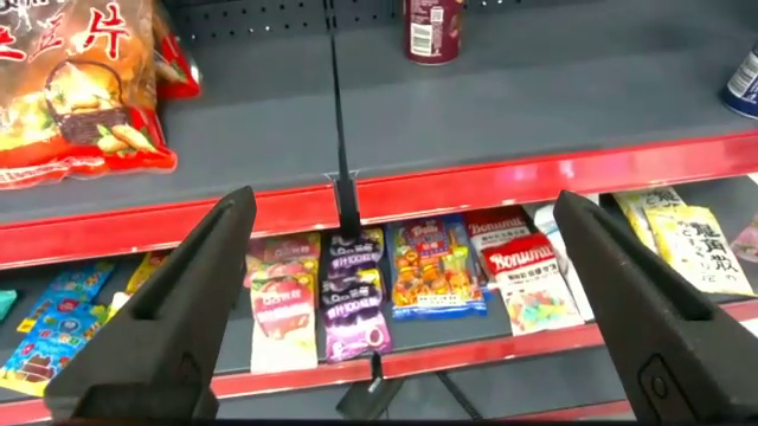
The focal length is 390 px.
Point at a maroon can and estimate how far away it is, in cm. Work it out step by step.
Location: (422, 51)
Edges: (405, 32), (460, 32)
Size in the image = 460 - 405 = 55 px
Actual size ~ 6.0 cm
Depth = focal length * actual size / size in the image = 390 * 6.0 / 55 = 42.5 cm
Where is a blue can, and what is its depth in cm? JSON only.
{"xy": [740, 90], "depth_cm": 35.1}
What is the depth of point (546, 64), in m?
0.427
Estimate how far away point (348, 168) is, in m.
0.335
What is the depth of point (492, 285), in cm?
69.4
